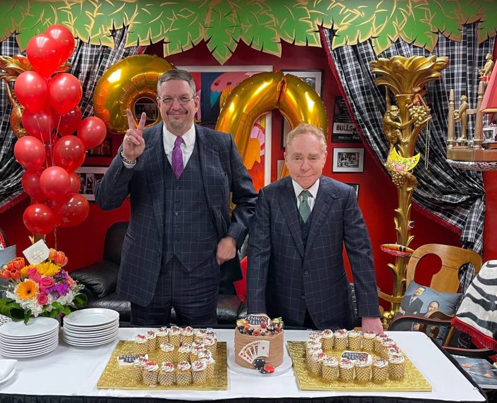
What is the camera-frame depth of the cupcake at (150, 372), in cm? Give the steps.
Opposite edges: (151, 361), (149, 386)
Actual size across the line of sight ≈ 8.1 cm
Size in the image = √((151 − 149)² + (386 − 361)²) = 25 px
Focal length ≈ 480 px
Depth = focal length × actual size ÷ size in the image = 480 × 8.1 ÷ 25 = 155.5 cm
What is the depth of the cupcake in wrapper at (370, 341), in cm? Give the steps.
Opposite edges: (368, 333), (368, 352)
Actual size across the line of sight ≈ 7.2 cm
Size in the image = 352 − 333 = 19 px
Depth = focal length × actual size ÷ size in the image = 480 × 7.2 ÷ 19 = 181.9 cm
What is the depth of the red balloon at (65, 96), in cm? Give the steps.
Opposite edges: (64, 72), (64, 114)
Actual size across the line of sight ≈ 28.5 cm
Size in the image = 114 − 72 = 42 px
Depth = focal length × actual size ÷ size in the image = 480 × 28.5 ÷ 42 = 325.7 cm
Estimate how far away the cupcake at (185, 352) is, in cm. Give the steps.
Opposite edges: (184, 344), (184, 361)
Actual size across the line of sight ≈ 5.6 cm
Size in the image = 361 − 344 = 17 px
Depth = focal length × actual size ÷ size in the image = 480 × 5.6 ÷ 17 = 158.1 cm
